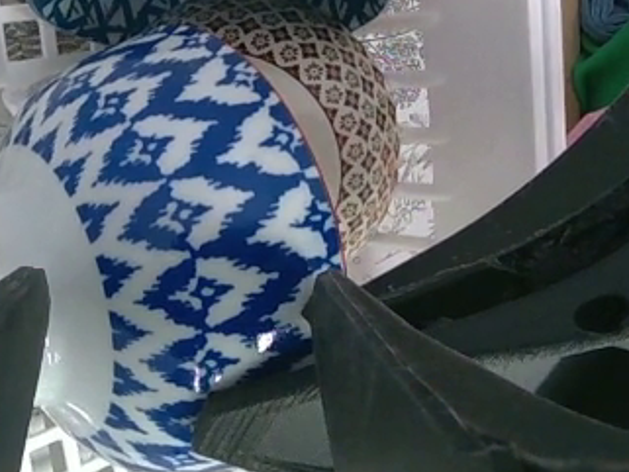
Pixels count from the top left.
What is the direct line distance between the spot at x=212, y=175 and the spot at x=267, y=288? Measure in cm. 2.4 cm
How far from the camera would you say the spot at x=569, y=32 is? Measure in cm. 44.1 cm
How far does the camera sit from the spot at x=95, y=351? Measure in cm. 14.9 cm
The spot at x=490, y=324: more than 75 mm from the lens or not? yes
